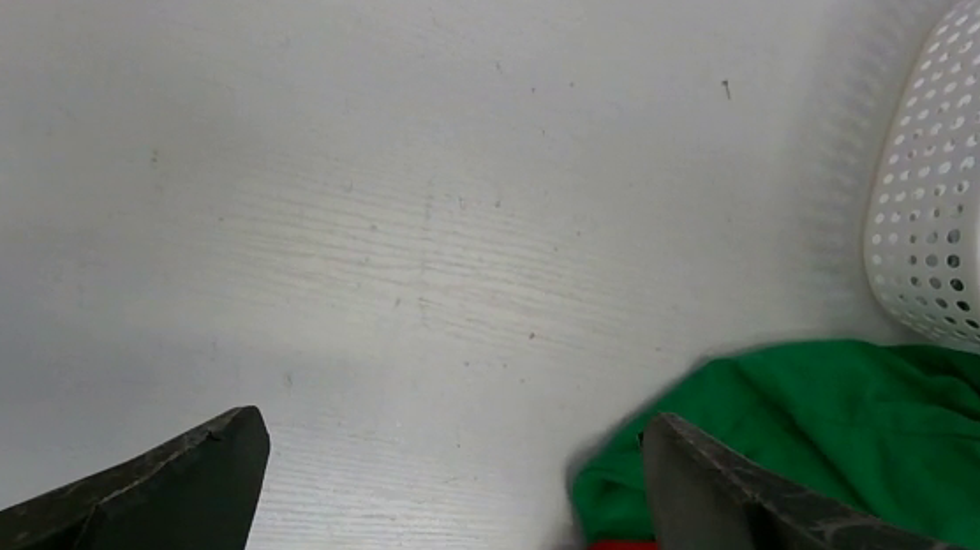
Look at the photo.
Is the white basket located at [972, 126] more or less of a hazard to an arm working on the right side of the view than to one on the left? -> More
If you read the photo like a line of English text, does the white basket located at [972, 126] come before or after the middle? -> After
